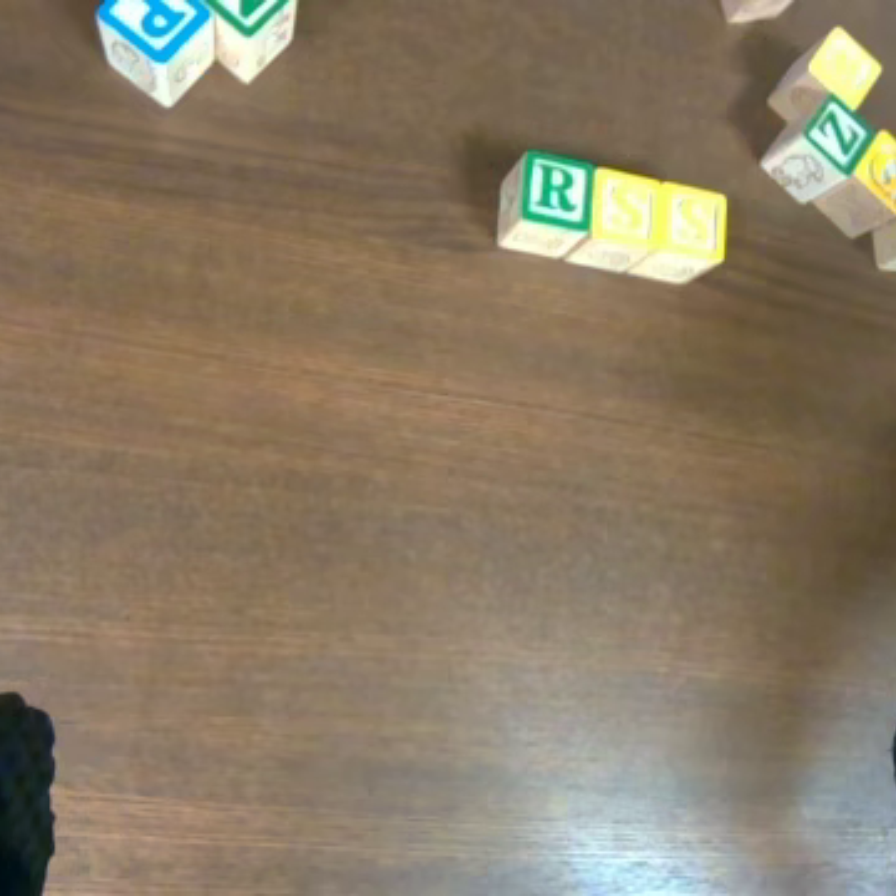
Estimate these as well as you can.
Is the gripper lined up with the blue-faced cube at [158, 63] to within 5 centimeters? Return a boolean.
False
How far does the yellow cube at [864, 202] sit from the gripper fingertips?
14.6 inches.
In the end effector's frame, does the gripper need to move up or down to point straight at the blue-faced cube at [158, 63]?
Up.
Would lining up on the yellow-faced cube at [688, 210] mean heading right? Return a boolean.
True
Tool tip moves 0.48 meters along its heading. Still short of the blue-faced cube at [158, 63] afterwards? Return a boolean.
False
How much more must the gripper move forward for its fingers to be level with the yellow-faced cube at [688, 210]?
10.9 inches.
